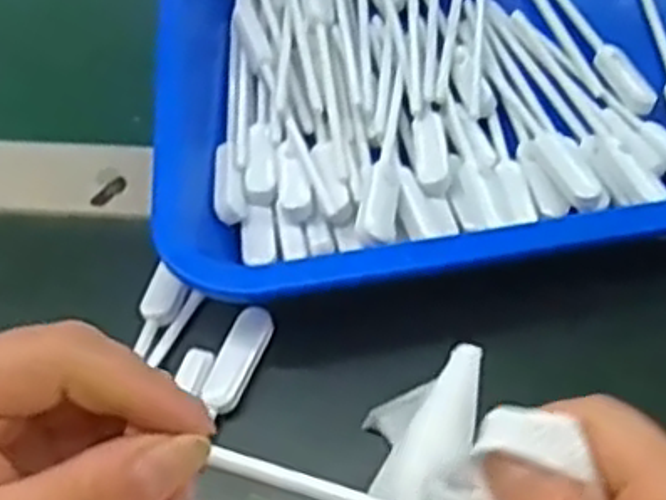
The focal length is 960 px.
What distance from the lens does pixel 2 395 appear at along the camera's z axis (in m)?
0.247

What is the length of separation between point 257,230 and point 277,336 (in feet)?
0.157

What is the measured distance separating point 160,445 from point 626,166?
0.242 metres

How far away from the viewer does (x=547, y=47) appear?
0.462 meters

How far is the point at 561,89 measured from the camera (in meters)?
0.445

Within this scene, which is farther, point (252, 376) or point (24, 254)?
point (24, 254)

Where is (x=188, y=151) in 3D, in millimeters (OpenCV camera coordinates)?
(-61, -43, 430)

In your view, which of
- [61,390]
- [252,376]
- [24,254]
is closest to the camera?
[61,390]

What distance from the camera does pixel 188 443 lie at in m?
0.258

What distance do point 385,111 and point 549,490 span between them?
0.758 ft

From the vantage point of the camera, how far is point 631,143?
420 millimetres

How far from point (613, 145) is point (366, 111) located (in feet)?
0.371

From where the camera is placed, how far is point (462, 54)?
0.462 m

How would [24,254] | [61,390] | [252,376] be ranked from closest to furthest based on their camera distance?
[61,390] → [252,376] → [24,254]

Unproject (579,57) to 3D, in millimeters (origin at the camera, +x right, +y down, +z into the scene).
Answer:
(121, -94, 456)

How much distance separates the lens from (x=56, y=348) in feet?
0.819

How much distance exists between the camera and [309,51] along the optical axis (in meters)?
0.466

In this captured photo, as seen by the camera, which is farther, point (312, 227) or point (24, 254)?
point (24, 254)

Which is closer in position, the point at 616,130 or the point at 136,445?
the point at 136,445

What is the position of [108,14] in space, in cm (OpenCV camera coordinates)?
(-13.3, -14.4, 60.8)

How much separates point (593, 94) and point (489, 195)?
83 millimetres

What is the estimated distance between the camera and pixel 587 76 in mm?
448

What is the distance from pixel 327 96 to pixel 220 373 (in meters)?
0.137
